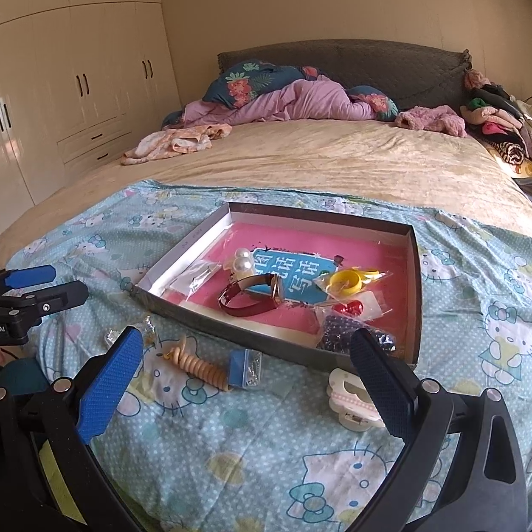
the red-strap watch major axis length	0.075 m
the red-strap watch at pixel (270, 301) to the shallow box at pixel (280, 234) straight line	0.160 m
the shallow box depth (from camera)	0.397 m
